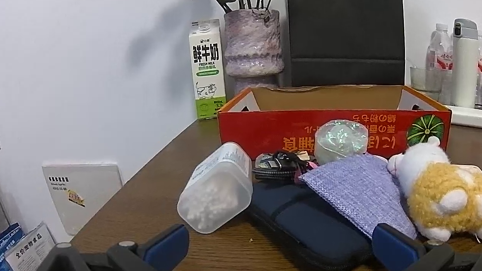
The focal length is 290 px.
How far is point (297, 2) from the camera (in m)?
0.56
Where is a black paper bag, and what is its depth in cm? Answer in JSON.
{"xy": [346, 27], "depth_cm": 57.2}
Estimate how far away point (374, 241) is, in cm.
13.9
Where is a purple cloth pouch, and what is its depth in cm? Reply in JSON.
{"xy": [358, 190], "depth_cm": 21.7}
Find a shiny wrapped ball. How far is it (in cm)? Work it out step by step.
Pixel: (340, 138)
Edges: (314, 146), (368, 131)
Apparent size = √((368 − 314)² + (146 − 131)²) = 56 px
Actual size ≈ 6.6 cm
Depth = focal length × actual size ÷ apparent size = 290 × 6.6 ÷ 56 = 34.2 cm
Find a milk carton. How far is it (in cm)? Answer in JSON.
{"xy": [205, 70], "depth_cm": 62.4}
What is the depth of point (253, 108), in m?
0.56
